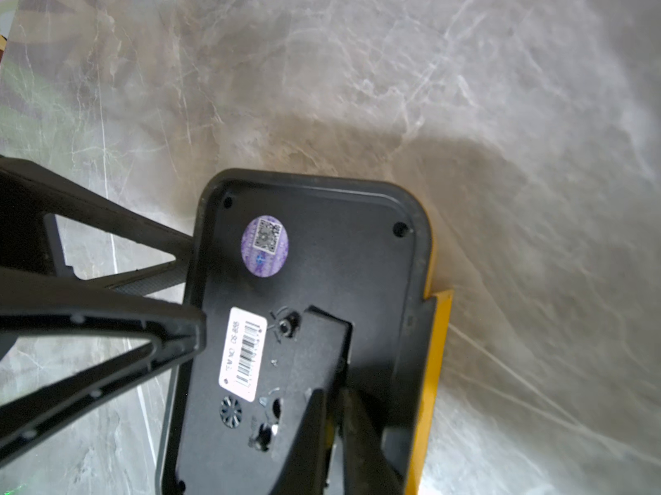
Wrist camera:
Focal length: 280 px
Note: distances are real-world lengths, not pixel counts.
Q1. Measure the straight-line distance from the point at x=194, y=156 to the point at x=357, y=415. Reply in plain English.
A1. The segment joining the point at x=194, y=156 and the point at x=357, y=415 has a length of 17.5 centimetres.

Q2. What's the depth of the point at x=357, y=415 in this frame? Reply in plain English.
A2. The camera sees the point at x=357, y=415 at a depth of 8.0 centimetres.

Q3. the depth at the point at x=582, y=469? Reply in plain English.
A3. Relative to the camera, the point at x=582, y=469 sits at a depth of 9.8 centimetres.

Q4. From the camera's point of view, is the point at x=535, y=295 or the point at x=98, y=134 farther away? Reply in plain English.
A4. Checking the point at x=98, y=134 against the point at x=535, y=295, the farther from the camera turns out to be the point at x=98, y=134.

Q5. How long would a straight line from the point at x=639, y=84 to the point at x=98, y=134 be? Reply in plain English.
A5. The vector from the point at x=639, y=84 to the point at x=98, y=134 has a length of 33.1 centimetres.

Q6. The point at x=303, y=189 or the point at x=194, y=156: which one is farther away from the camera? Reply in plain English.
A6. Depth comparison of the point at x=303, y=189 and the point at x=194, y=156: the farther is the point at x=194, y=156.

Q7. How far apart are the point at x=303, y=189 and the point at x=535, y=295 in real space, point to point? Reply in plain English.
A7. The segment joining the point at x=303, y=189 and the point at x=535, y=295 has a length of 9.6 centimetres.

